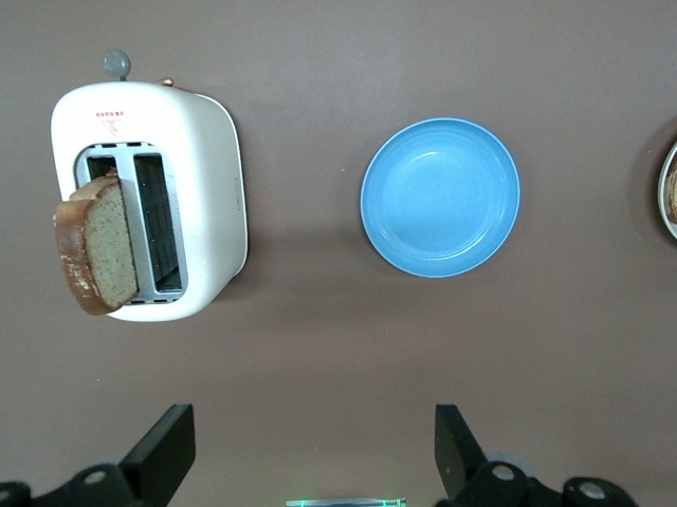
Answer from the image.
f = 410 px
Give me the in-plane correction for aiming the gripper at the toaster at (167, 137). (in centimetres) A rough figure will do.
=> left 14, then up 15
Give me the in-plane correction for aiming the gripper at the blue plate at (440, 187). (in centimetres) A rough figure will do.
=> right 13, then up 12
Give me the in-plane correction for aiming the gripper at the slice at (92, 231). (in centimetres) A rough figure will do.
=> left 18, then up 7
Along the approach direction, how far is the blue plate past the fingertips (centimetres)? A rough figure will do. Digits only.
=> 37
